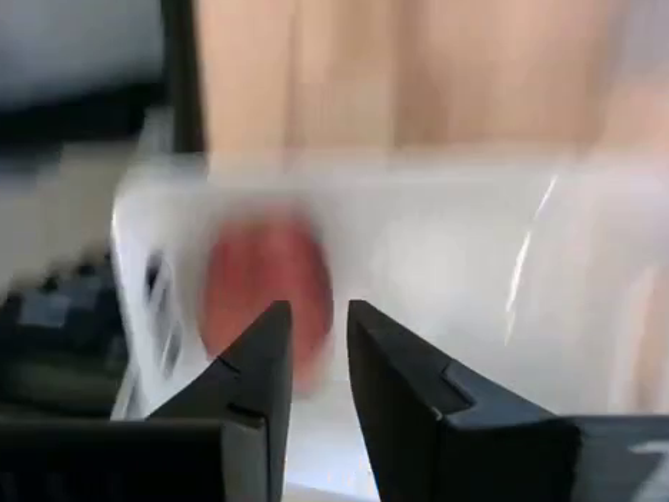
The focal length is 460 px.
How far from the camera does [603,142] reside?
0.677ft

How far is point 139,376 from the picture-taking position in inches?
8.03

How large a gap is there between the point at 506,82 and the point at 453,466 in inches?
7.41

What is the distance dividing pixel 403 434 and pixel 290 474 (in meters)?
0.16

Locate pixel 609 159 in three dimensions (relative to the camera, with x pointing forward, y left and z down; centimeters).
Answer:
(20.8, -11.5, -3.9)

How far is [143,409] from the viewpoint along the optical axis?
0.20 metres

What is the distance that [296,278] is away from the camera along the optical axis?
0.20 metres

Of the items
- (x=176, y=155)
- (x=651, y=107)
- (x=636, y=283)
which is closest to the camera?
(x=651, y=107)

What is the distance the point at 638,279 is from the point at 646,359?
40 mm

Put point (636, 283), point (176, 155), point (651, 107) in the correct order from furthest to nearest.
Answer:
point (176, 155) → point (636, 283) → point (651, 107)

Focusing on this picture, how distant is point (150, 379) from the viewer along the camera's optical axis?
20.7 cm

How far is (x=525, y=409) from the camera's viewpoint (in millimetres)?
63

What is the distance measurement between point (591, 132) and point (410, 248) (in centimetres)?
9.0

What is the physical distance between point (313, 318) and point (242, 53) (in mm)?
136

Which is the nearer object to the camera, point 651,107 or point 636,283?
point 651,107

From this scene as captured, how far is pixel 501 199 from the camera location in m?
0.22

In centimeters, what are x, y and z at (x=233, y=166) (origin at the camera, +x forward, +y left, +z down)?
(24.7, 5.5, -4.6)

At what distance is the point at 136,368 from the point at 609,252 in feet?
0.72

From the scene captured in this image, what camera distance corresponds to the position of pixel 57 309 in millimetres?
354

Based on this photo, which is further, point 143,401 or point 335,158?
point 335,158

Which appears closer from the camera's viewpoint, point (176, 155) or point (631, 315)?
point (631, 315)

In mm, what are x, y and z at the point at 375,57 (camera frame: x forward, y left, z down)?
(215, -18, -89)

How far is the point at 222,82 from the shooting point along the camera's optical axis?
0.23 metres
